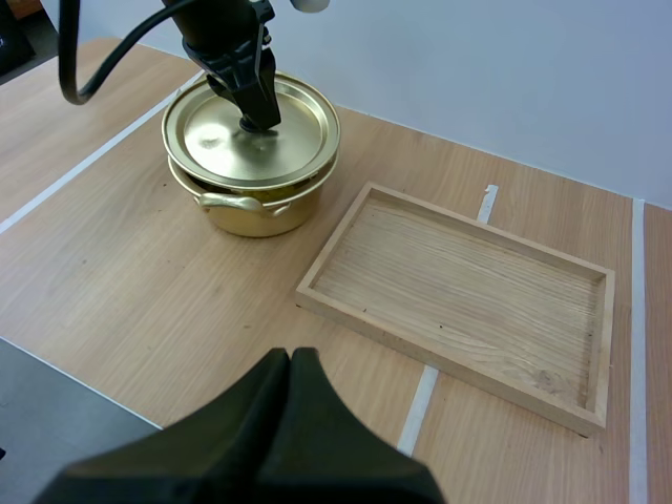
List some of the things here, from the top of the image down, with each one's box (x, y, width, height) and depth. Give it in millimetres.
gold pot: [163, 72, 177, 165]; 352 mm
wooden tray: [296, 184, 318, 252]; 365 mm

